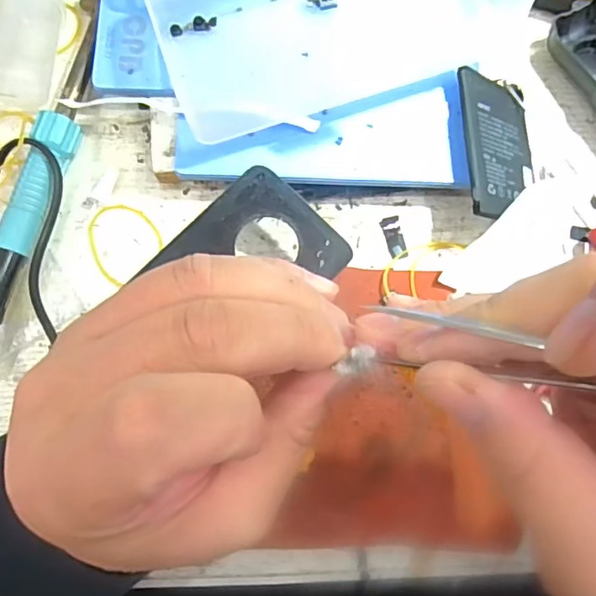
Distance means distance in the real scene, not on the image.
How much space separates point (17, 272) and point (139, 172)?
0.090 m

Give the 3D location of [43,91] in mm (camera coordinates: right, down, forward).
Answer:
(-148, -120, 310)

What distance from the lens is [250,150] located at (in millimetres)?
293

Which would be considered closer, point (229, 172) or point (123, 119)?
point (229, 172)

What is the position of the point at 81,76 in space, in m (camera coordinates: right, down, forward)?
(-0.128, -0.132, 0.316)

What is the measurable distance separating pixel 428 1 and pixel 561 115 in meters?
0.107

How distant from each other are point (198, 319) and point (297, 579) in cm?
20.3

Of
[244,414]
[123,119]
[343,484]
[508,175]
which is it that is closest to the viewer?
[244,414]

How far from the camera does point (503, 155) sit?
0.292 meters

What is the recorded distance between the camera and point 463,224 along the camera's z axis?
30.7cm

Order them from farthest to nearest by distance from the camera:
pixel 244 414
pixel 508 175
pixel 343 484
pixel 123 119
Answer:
pixel 123 119 → pixel 508 175 → pixel 343 484 → pixel 244 414

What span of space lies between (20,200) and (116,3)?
0.128 metres

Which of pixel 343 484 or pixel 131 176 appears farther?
pixel 131 176

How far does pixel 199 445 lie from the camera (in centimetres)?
11.3

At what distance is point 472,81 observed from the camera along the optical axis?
28.6 centimetres

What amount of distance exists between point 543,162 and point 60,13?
306 mm

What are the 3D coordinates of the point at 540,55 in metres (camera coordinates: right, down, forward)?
(0.152, -0.151, 0.325)

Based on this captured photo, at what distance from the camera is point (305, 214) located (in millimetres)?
277

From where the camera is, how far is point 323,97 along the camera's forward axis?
0.965ft

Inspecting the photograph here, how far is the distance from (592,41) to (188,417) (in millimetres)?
339

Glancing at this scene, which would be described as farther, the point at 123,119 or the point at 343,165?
the point at 123,119

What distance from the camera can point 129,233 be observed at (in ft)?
1.022

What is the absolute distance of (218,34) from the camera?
300 millimetres
